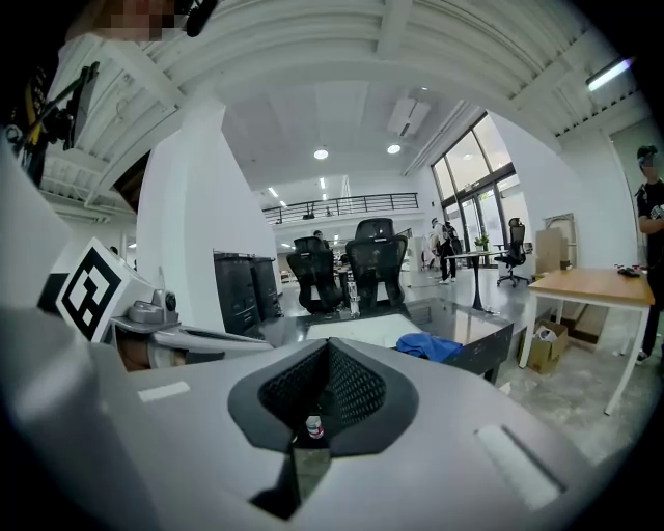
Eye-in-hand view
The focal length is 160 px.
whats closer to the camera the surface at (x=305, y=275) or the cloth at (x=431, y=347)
the cloth at (x=431, y=347)
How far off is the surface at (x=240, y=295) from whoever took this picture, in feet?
~4 ft
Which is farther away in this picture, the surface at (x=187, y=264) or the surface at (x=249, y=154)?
the surface at (x=249, y=154)
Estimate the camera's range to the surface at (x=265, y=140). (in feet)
~14 ft
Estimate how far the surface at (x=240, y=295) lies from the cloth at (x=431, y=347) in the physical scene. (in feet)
~5 ft
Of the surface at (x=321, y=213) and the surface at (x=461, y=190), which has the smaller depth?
the surface at (x=461, y=190)
